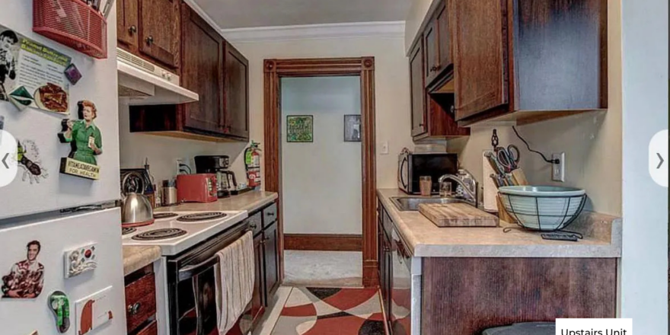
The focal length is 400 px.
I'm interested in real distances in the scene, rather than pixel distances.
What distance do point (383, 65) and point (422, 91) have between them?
848mm

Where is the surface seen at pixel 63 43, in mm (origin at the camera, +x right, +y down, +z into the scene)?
(-575, -264, 842)

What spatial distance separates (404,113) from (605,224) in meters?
2.45

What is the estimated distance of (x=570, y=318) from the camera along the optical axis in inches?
49.3

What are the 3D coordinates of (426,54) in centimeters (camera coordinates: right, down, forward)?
(61, -75, 264)

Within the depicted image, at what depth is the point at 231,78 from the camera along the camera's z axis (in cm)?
316

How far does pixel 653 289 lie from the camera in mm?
1207

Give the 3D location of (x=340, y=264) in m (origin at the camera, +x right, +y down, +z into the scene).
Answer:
(0.06, 1.07, 4.37)

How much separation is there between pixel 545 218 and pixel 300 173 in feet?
12.6

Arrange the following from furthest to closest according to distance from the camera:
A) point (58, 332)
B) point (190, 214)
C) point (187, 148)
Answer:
point (187, 148) → point (190, 214) → point (58, 332)

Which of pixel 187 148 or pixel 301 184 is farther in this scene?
pixel 301 184

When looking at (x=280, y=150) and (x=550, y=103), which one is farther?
(x=280, y=150)

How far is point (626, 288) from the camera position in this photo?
121 centimetres

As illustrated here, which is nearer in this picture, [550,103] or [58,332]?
[58,332]

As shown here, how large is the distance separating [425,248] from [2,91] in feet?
3.67

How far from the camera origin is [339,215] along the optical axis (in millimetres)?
4977

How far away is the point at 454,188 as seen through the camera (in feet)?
9.92

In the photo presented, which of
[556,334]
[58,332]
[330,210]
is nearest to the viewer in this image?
[58,332]

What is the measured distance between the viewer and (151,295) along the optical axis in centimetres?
140

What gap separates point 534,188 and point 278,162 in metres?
2.47

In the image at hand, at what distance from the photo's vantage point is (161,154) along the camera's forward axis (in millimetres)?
2746

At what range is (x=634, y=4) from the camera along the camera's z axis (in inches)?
46.3

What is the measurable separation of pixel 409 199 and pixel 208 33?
1.79 m
